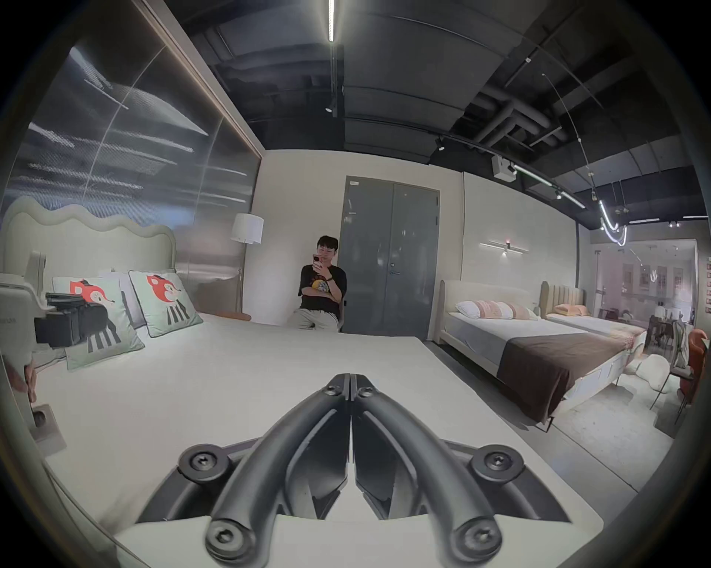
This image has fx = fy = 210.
Depth of the point at (x=259, y=150) from the viewer?
A) 1.21 m B) 11.30 m C) 2.54 m D) 5.36 m
-> C
How long would a straight line from the point at (x=210, y=182) to the point at (x=259, y=150) be?
A) 9.52 m B) 1.27 m C) 2.49 m D) 4.87 m
-> B
Depth-wise, how much farther is the point at (x=475, y=267) than the point at (x=321, y=257)?
A) 1.65 m B) 1.11 m
-> B
The point at (x=493, y=271) — depth?
A) 7.03 m B) 2.98 m C) 1.94 m D) 4.58 m
-> B
Order the point at (x=210, y=182) and the point at (x=291, y=287) by distance to the camera: which is closest?
A) the point at (x=210, y=182) B) the point at (x=291, y=287)
-> A
Distance between the point at (x=321, y=257) and the point at (x=429, y=178) please
A) 5.41 m B) 8.36 m C) 3.50 m D) 2.27 m
-> D
Distance of the point at (x=429, y=178) from the lens?
A) 4.94 m B) 14.56 m C) 2.88 m D) 8.48 m
-> C
